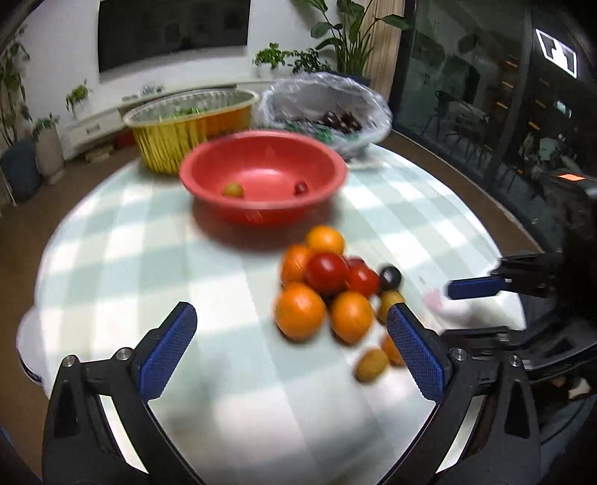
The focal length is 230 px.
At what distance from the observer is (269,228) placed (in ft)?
0.86

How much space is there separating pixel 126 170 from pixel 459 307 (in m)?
0.56

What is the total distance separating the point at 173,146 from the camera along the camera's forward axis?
0.29 metres

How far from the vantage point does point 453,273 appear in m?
0.23

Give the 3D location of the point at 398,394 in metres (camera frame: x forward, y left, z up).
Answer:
(0.138, -0.085, -0.124)

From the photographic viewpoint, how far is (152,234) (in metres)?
0.24

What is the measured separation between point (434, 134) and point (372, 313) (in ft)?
9.59

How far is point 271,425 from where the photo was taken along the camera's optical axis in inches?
4.77

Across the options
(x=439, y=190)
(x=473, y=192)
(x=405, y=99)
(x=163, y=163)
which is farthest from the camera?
(x=405, y=99)

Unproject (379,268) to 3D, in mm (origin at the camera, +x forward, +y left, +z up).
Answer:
(232, -94, -31)

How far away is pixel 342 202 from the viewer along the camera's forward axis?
31.0cm

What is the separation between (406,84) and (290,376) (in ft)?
9.88

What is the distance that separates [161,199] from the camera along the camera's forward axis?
0.936 feet

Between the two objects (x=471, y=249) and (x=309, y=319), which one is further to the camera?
(x=471, y=249)

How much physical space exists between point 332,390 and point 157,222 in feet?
0.86

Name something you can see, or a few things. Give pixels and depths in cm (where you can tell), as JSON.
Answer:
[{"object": "clear bag", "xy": [358, 97]}, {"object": "cloth", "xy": [231, 269], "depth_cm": 21.6}, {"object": "gold foil tub", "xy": [179, 140], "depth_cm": 28.9}, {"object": "near-black plum", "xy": [390, 277], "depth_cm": 19.7}, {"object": "red bowl", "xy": [261, 147], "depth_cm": 33.9}]

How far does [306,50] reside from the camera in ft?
5.58

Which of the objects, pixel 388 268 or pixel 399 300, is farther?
pixel 388 268
